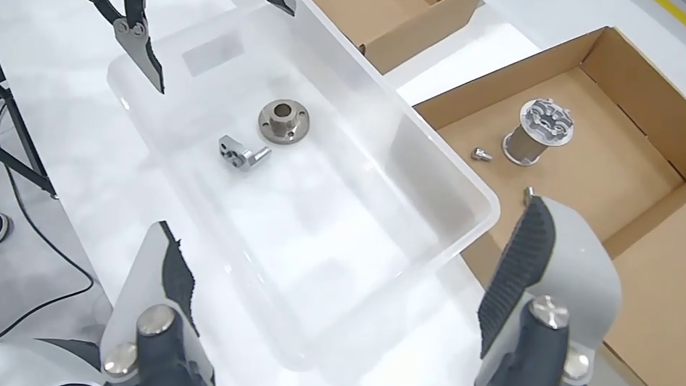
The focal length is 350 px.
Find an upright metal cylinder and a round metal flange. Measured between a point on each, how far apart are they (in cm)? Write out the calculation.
Upright metal cylinder: at (537, 133), depth ≈ 35.0 cm
Round metal flange: at (282, 120), depth ≈ 36.7 cm
Gap in the image plane ≈ 26.4 cm
Depth gap = 36.7 - 35.0 = 1.7 cm
Distance = √(gap in the image plane² + depth gap²) = √(26.4² + 1.7²) = 26.5 cm
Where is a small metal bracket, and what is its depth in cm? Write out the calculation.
Pixel: (243, 153)
Edges: (219, 148), (261, 161)
Apparent size = √((261 - 219)² + (161 - 148)²) = 44 px
Actual size ≈ 4.5 cm
Depth = focal length × actual size / apparent size = 350 × 4.5 / 44 = 35.8 cm
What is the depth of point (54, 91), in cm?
38.3
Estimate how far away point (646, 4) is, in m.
1.594
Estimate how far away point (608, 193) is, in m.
0.392
